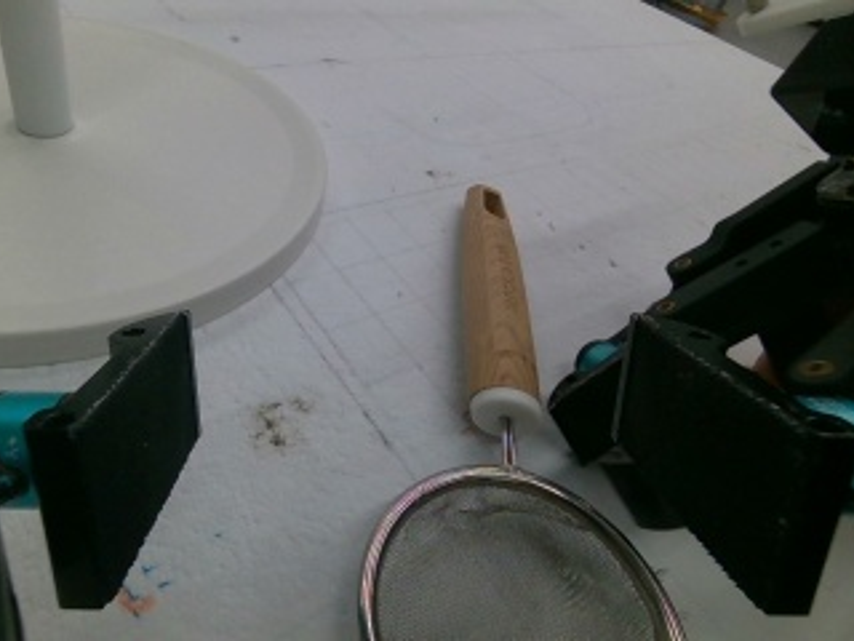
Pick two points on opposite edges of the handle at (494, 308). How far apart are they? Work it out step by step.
True size ≈ 1.9 cm
Opposite edges: (465, 312), (526, 305)
Size in the image = √((526 − 465)² + (312 − 305)²) = 61 px
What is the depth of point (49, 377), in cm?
15.2
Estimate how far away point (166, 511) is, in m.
0.134
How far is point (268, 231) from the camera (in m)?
0.199
